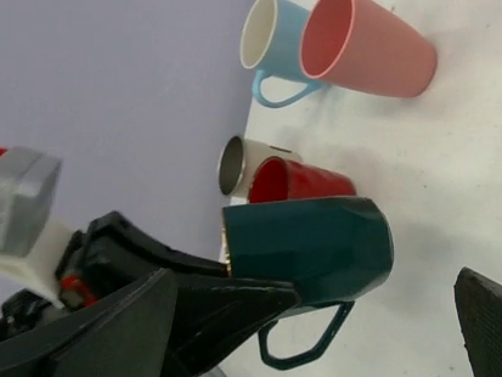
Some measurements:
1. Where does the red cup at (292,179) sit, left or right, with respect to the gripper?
left
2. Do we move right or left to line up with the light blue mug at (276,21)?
left
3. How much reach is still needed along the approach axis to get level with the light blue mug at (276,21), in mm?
373 mm
